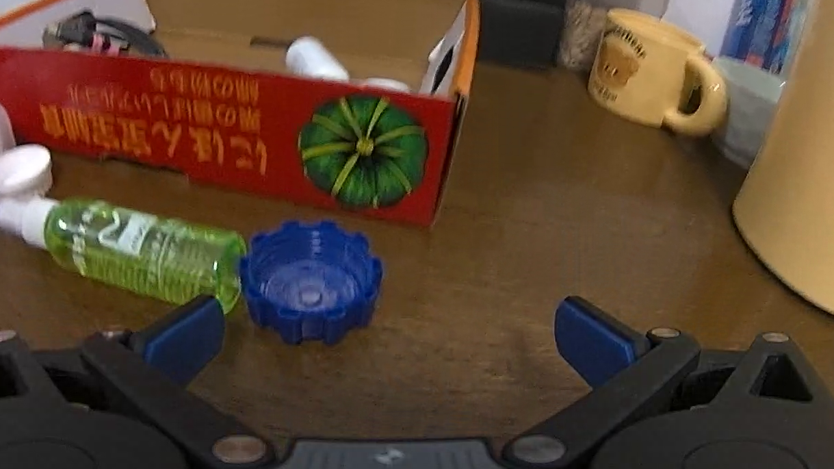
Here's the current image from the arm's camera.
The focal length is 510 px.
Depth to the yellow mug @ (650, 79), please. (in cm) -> 38.5 cm.
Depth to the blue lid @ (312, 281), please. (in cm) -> 19.0 cm.
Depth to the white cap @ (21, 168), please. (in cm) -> 22.6 cm.
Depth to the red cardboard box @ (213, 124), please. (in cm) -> 23.8 cm.
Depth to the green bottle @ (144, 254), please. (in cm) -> 17.3 cm.
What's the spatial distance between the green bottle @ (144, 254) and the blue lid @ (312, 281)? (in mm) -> 65 mm.
